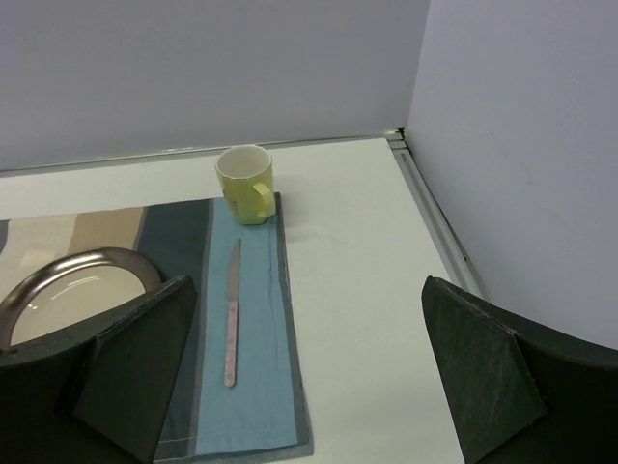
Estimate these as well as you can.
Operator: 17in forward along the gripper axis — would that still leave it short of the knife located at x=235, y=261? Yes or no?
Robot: No
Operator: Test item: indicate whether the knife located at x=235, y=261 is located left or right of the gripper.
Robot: Left
